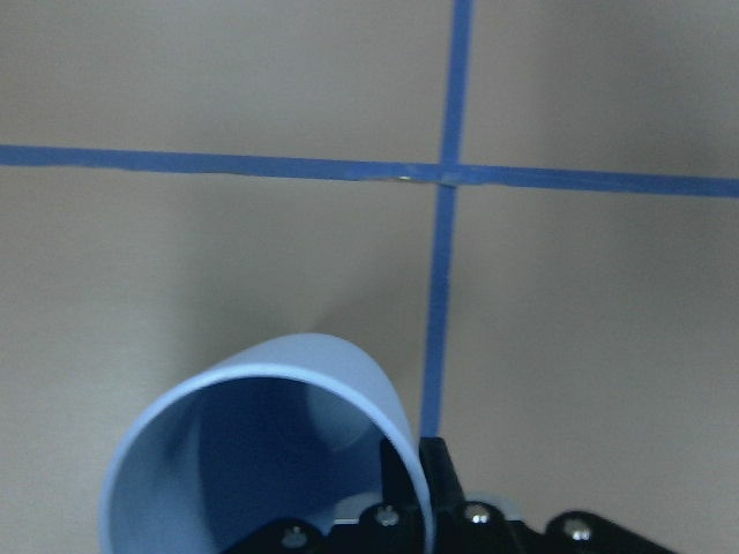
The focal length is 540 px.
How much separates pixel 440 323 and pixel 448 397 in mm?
36

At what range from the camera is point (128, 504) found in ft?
0.49

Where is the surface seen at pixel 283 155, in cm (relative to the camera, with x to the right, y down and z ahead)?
(-4.5, -5.8, 25.7)

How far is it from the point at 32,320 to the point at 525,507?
0.827 feet

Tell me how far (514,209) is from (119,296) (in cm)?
19.3

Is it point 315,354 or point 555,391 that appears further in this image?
point 555,391

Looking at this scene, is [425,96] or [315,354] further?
[425,96]

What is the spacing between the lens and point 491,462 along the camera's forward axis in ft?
0.87

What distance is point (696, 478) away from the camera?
271 mm

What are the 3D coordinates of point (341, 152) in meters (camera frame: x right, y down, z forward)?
(-0.018, -0.059, 0.259)

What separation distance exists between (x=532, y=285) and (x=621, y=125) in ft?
0.30

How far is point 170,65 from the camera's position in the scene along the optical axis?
0.830 ft

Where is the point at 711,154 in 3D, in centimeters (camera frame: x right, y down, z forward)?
(16.7, -6.1, 27.0)

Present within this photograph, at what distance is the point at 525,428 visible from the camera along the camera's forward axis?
0.870 ft

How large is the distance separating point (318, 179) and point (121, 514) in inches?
6.44

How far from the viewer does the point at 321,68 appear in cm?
25.8

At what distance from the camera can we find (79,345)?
0.828ft

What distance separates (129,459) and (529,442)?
0.613 feet

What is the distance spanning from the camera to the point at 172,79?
9.97 inches

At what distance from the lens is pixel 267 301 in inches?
10.14

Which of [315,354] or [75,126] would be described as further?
[75,126]
